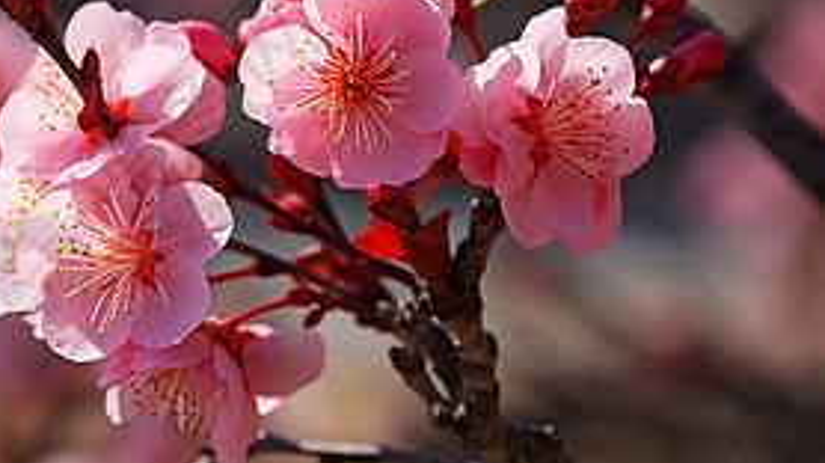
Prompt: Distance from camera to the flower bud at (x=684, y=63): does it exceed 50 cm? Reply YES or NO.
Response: NO

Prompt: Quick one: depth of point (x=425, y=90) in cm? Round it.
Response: The picture puts point (x=425, y=90) at a depth of 22 cm.

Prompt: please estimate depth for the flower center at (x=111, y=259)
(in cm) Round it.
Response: The flower center at (x=111, y=259) appears at a camera distance of 22 cm.

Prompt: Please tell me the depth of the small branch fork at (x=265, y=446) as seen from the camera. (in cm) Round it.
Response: The small branch fork at (x=265, y=446) sits 25 cm from the camera.

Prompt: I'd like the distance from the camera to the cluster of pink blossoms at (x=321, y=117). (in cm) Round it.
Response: The picture puts the cluster of pink blossoms at (x=321, y=117) at a depth of 23 cm.

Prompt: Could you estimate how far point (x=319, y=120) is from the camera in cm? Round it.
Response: The distance between the lens and point (x=319, y=120) is 23 cm.

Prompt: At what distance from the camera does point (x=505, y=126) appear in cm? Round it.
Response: Measured from the camera, point (x=505, y=126) is 22 cm away.

